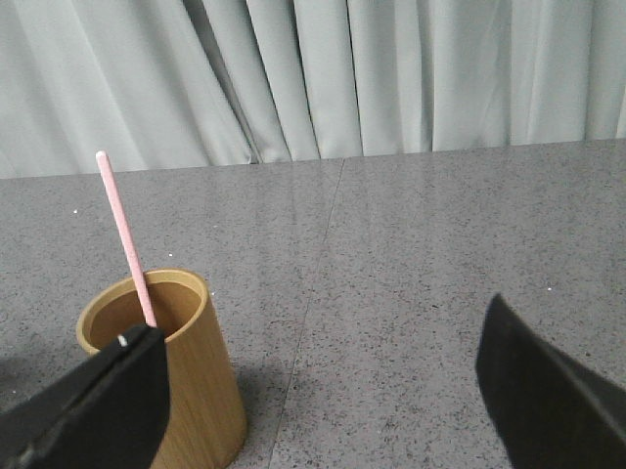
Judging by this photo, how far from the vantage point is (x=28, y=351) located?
48.8 cm

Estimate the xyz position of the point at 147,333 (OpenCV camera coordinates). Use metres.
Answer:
(-0.036, 0.024, 0.107)

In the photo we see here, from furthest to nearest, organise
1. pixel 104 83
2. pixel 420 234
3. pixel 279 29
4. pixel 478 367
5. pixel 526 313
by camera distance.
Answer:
pixel 104 83 → pixel 279 29 → pixel 420 234 → pixel 526 313 → pixel 478 367

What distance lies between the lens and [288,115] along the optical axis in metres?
0.761

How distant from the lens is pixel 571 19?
62.7 centimetres

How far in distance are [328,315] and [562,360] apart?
1.265 feet

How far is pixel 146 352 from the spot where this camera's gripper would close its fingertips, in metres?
0.040

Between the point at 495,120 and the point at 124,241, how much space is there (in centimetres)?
60.1

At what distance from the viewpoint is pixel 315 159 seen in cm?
79.4

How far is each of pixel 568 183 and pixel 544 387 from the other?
60.6 centimetres

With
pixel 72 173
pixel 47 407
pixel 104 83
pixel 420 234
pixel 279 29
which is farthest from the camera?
pixel 72 173

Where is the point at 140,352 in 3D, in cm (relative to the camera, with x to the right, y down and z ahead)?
(-3.5, 2.7, 10.1)

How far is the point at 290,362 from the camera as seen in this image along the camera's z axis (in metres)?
0.424

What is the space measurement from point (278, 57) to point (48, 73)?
1.305 ft

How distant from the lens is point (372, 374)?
0.399 m

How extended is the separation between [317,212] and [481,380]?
1.746ft

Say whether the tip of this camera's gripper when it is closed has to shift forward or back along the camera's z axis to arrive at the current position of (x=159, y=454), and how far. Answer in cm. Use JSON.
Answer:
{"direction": "forward", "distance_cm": 19.9}

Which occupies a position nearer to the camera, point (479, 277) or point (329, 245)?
point (479, 277)

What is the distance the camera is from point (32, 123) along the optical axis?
2.774 ft

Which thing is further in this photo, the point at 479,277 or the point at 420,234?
the point at 420,234

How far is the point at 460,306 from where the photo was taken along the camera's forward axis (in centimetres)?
45.3

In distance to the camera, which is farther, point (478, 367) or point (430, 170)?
point (430, 170)

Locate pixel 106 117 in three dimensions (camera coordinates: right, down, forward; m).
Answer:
(-0.347, -0.180, 0.826)

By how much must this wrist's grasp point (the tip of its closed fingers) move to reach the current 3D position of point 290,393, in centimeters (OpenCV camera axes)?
(-1.8, 10.7, 27.8)

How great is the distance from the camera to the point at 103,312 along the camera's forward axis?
12.57 inches

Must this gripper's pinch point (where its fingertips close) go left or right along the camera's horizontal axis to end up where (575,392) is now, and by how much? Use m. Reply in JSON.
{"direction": "right", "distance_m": 0.040}

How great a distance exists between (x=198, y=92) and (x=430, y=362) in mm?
567
